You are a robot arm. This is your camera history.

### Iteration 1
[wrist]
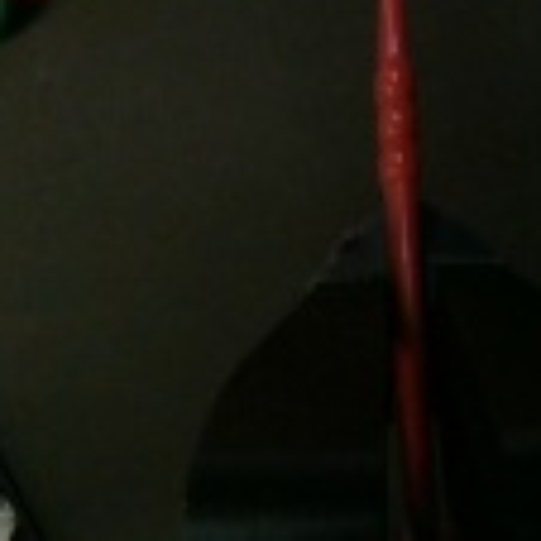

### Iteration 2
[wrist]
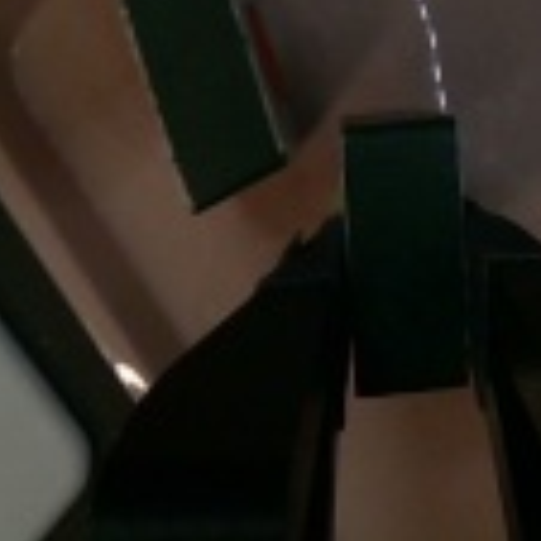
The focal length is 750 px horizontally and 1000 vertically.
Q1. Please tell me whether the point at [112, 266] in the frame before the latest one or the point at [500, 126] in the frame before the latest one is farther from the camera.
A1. point at [112, 266] in the frame before the latest one

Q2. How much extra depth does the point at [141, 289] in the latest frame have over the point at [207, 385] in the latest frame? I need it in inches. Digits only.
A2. 3.9

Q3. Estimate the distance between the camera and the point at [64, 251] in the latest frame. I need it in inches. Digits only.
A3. 7.1

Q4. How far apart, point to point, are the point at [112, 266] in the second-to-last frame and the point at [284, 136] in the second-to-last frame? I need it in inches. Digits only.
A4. 3.2

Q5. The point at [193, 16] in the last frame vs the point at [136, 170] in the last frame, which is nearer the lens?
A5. point at [193, 16] in the last frame

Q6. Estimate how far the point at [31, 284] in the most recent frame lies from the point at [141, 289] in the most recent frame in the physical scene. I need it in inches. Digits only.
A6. 1.1

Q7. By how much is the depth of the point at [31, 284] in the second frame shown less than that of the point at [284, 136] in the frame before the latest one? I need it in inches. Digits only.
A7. 1.3

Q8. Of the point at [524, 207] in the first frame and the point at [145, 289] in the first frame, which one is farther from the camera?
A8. point at [145, 289] in the first frame

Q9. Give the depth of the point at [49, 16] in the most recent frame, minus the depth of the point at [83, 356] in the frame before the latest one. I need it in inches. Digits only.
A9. -4.7

